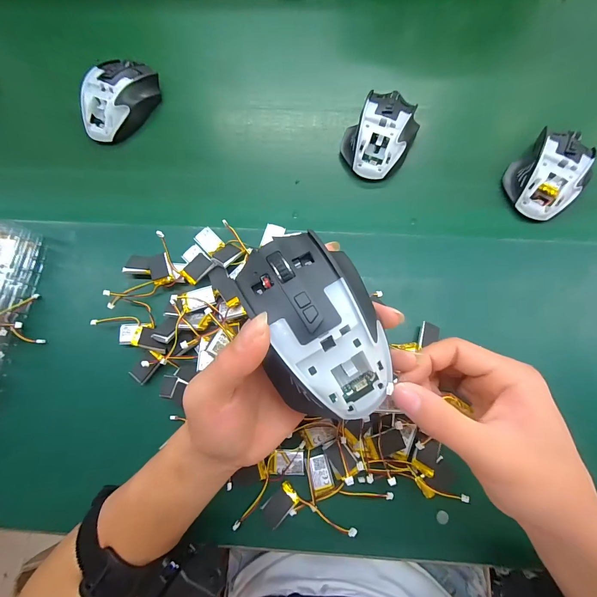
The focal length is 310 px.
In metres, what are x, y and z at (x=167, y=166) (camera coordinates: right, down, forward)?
(-0.162, -0.163, 0.378)

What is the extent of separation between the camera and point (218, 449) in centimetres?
18.0

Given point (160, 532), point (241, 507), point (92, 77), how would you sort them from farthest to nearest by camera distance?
point (92, 77) > point (241, 507) > point (160, 532)

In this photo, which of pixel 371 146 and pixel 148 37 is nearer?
pixel 371 146

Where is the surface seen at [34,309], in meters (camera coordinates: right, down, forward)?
(-0.279, 0.012, 0.324)

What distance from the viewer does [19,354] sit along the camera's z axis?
12.23 inches

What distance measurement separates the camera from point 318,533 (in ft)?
0.862

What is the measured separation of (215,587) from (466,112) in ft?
4.035

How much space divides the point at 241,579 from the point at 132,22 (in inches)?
32.09

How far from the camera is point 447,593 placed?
32.6 cm

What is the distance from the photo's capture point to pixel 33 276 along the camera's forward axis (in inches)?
12.92

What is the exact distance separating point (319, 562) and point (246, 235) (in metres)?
0.357

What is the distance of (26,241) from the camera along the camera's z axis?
0.320 metres

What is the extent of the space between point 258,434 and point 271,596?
25.6cm

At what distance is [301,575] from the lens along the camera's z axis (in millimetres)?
319

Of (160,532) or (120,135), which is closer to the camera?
(160,532)

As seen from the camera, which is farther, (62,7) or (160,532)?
(62,7)

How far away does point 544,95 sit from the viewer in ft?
2.750

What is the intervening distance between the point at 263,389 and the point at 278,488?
126mm

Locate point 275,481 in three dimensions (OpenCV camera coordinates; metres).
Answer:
(-0.020, 0.160, 0.268)

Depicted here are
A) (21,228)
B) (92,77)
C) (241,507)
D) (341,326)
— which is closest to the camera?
(341,326)

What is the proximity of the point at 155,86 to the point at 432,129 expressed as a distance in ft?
3.035

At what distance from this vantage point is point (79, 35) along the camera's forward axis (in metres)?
0.501
